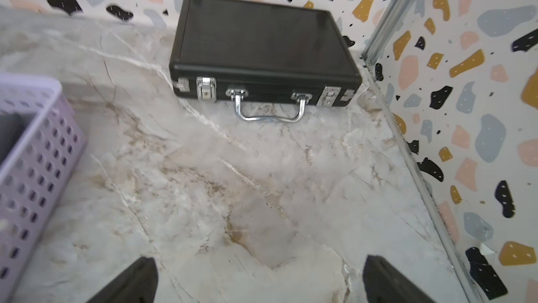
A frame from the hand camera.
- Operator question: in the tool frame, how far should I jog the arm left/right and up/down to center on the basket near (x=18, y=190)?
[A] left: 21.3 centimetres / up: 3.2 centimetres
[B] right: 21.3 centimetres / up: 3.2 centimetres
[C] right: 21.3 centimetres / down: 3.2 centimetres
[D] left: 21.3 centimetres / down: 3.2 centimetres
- D
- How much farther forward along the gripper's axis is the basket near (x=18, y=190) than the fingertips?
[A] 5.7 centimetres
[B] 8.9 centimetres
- B
